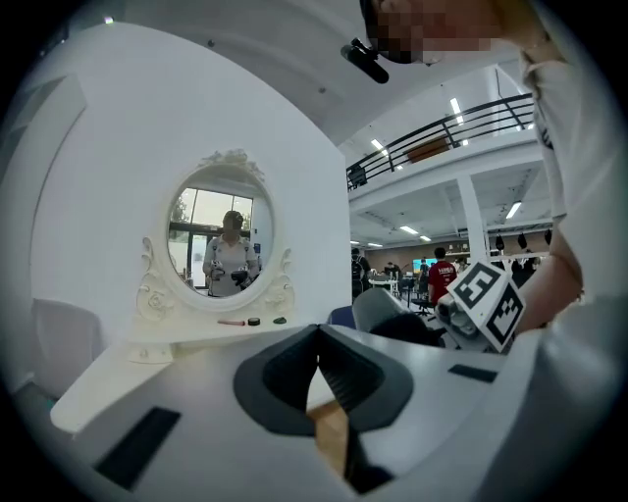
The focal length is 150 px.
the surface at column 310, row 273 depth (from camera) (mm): 769
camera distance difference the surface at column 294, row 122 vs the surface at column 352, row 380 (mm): 721
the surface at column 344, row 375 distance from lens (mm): 74
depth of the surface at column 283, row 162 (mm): 705
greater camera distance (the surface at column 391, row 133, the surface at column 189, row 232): surface at column 391, row 133
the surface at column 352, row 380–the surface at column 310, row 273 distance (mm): 705
